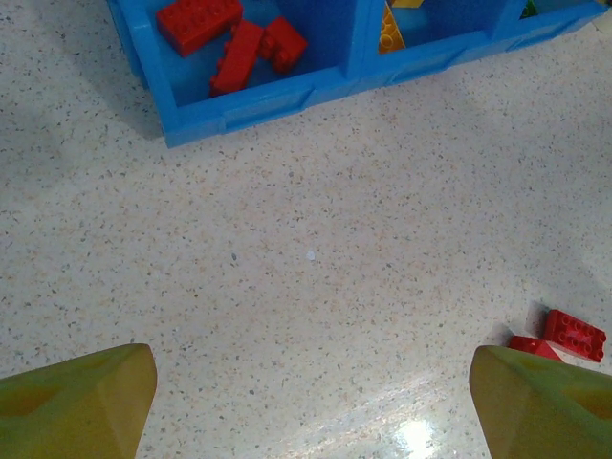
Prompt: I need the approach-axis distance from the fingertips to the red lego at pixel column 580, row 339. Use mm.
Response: Close to 205 millimetres.

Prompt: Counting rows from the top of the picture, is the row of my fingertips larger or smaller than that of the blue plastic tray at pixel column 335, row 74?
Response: The row number is larger for the fingertips.

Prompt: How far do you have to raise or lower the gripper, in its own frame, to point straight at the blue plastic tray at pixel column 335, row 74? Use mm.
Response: It's 49 millimetres up.

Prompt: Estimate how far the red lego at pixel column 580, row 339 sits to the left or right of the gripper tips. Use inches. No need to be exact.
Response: It's 10 inches to the right.

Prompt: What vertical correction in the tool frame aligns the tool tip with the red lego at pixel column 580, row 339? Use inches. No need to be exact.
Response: It's 7 inches down in the gripper's frame.

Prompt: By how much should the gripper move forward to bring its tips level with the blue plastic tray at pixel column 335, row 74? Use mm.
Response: 238 millimetres along the approach axis.

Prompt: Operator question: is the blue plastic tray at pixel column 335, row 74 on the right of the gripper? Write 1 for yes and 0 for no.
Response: 1

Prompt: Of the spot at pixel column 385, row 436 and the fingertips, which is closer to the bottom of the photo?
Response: The spot at pixel column 385, row 436 is closer to the bottom edge than the fingertips.

